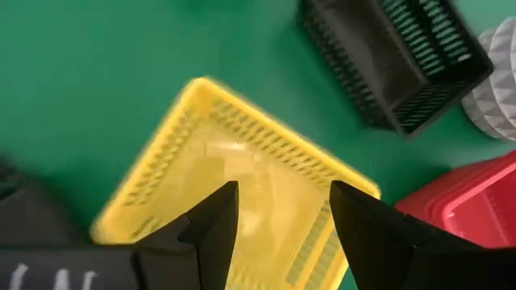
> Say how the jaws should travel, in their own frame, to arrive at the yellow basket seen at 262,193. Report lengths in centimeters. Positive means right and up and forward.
-0.9, -5.7, 9.4
